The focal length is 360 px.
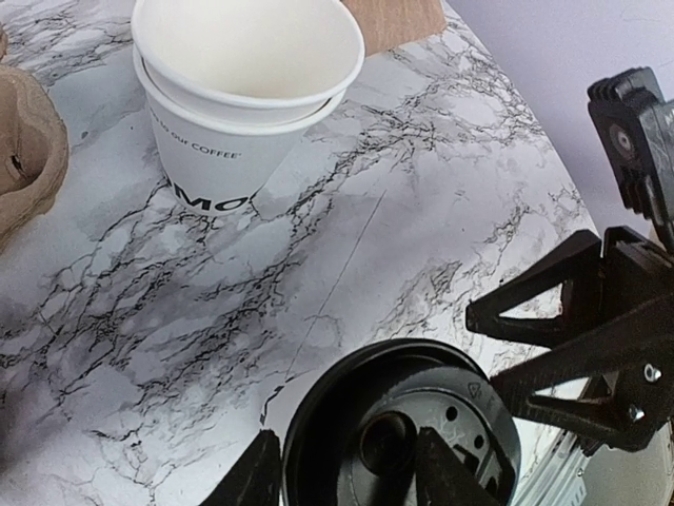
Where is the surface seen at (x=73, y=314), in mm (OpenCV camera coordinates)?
(-151, 30, 158)

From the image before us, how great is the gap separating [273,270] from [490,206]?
0.22 meters

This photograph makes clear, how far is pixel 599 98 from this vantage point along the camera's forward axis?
0.10 metres

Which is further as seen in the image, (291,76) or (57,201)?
(57,201)

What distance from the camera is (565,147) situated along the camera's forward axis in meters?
0.47

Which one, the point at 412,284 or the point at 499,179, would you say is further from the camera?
the point at 499,179

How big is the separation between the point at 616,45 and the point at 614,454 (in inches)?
22.32

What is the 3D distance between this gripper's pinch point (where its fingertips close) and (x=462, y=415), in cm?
3.9

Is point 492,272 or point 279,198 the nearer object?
point 279,198

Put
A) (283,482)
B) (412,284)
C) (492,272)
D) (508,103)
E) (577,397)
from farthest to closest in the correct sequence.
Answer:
(508,103) → (577,397) → (492,272) → (412,284) → (283,482)

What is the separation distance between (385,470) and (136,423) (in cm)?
14.6

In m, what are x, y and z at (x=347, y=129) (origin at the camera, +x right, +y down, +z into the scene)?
(0.003, -0.105, 0.272)

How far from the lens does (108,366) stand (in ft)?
0.53

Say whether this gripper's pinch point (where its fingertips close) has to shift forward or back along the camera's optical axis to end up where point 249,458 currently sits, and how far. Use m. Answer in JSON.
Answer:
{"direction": "back", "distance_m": 0.018}

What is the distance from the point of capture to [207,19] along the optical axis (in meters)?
0.12

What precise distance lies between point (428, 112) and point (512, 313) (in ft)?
0.68

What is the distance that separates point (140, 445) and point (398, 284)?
198 mm

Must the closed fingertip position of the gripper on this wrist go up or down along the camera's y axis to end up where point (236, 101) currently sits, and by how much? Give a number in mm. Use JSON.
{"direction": "up", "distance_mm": 99}

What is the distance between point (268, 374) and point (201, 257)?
0.259 feet

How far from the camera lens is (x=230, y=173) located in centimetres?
14.7

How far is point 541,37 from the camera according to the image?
1.356 feet

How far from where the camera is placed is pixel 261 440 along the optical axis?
0.08m

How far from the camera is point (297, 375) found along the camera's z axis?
0.20 meters

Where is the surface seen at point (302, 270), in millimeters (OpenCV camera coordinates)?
(-26, 6, 225)

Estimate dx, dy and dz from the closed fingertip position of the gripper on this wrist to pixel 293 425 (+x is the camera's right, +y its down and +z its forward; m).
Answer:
(-0.015, -0.006, 0.000)

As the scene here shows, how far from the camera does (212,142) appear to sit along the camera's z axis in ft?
0.39

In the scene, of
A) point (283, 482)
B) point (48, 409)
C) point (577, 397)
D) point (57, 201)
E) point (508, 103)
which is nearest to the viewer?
point (283, 482)
